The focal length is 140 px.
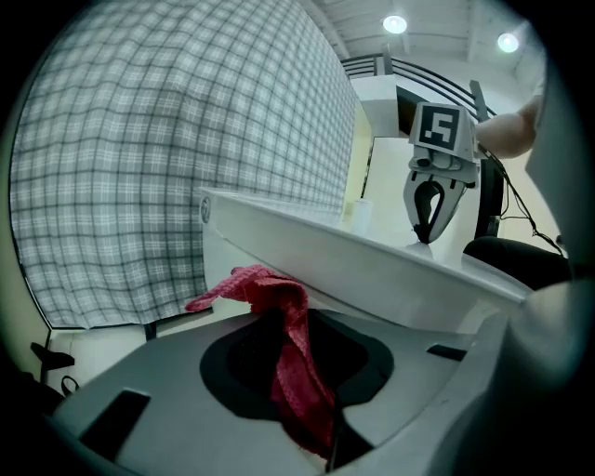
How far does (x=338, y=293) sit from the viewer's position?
101mm

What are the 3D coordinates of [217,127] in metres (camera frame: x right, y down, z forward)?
(-0.246, -0.327, 0.328)

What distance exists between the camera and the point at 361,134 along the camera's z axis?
1.297 meters

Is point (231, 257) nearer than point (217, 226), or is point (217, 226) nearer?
point (231, 257)

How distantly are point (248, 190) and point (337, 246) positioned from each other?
18.06 inches

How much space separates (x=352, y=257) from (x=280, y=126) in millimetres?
620

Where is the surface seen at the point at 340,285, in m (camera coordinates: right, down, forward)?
(0.032, 0.038, 0.100)

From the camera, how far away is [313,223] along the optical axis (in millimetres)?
108

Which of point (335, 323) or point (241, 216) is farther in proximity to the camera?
point (241, 216)

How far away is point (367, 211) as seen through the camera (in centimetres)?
126.9

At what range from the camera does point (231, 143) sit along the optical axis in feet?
1.229

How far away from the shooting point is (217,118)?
31.5 cm

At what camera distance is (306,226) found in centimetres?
11.0

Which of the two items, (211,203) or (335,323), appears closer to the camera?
(335,323)

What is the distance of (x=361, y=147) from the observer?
1374 mm

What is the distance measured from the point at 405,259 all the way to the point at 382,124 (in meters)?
3.323

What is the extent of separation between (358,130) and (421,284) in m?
1.707
